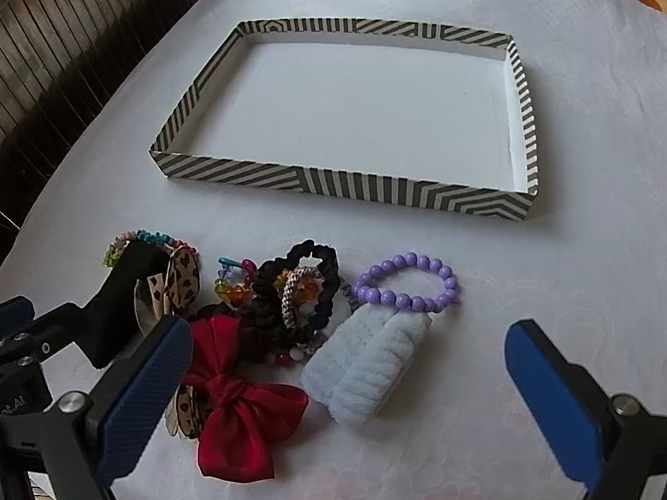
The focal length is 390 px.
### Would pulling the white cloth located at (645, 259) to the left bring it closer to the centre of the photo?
Yes

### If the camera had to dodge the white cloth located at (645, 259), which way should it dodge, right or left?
Left

